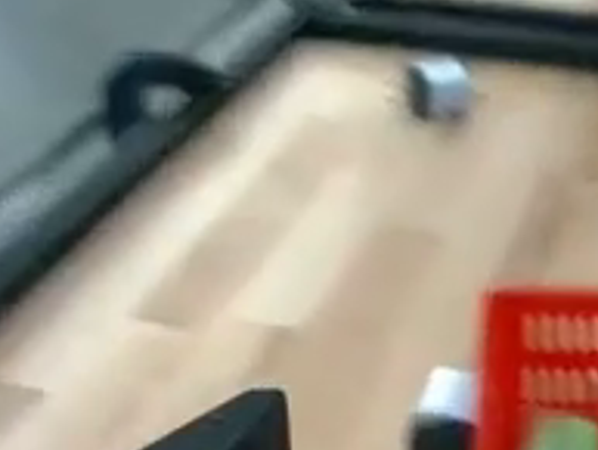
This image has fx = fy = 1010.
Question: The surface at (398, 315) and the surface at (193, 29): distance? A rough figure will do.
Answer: 277 centimetres.

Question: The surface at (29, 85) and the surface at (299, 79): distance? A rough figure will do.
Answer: 230 centimetres.

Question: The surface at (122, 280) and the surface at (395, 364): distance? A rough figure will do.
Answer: 15 centimetres.

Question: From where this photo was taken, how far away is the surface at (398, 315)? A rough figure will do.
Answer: 48 centimetres.

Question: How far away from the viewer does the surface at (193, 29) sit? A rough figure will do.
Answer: 315 centimetres.

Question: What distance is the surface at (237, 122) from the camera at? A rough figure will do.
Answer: 67 centimetres.

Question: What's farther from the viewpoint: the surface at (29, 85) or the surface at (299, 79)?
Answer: The surface at (29, 85).

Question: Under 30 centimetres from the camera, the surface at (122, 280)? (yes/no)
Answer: No.

